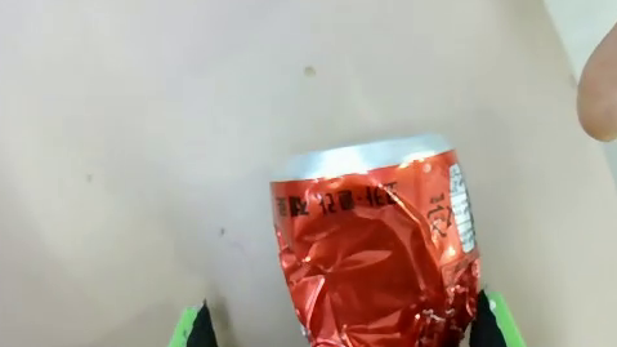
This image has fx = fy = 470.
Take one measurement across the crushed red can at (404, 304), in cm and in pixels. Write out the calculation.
Actual size ≈ 4.9 cm
Endpoints: (300, 323), (479, 291)
Apparent size = √((479 − 300)² + (323 − 291)²) = 182 px
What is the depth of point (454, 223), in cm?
11.7
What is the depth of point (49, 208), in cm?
14.9
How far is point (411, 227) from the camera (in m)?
0.111
